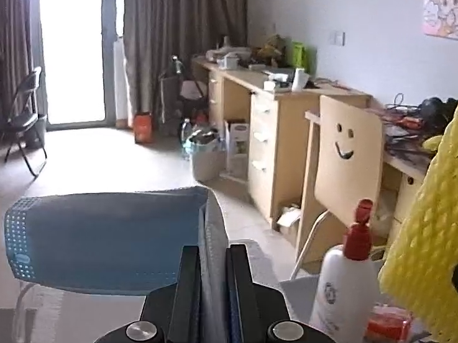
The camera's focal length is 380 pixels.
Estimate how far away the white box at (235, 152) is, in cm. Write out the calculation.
Physical span ≈ 37.2 cm
Opposite edges: (234, 177), (238, 122)
Span in pixels = √((238 − 234)² + (177 − 122)²) = 55 px
Distance from the camera = focal length × physical span ÷ span in pixels = 380 × 37.2 ÷ 55 = 257.0 cm
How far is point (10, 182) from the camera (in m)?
2.46
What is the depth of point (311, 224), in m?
1.58
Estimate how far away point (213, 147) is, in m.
2.54
